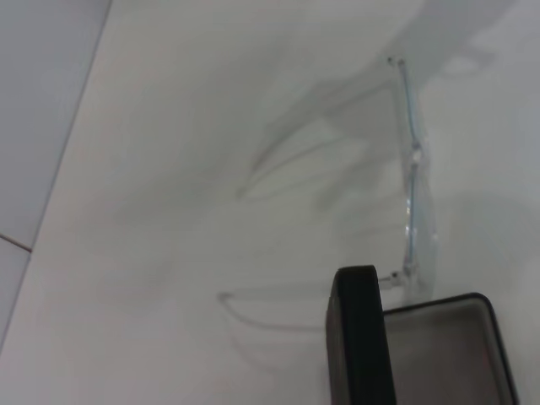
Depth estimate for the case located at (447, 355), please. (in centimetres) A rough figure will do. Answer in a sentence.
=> The distance between the lens and the case located at (447, 355) is 26 centimetres.
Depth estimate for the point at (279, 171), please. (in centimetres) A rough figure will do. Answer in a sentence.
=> The distance between the lens and the point at (279, 171) is 38 centimetres.
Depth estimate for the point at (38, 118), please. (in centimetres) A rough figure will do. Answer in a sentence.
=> The distance between the lens and the point at (38, 118) is 50 centimetres.
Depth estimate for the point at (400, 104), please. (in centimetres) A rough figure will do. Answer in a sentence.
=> The distance between the lens and the point at (400, 104) is 35 centimetres.
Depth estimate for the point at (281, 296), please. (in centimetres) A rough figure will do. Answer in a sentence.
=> The distance between the lens and the point at (281, 296) is 32 centimetres.
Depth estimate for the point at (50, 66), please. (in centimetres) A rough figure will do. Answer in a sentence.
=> The distance between the lens and the point at (50, 66) is 53 centimetres.
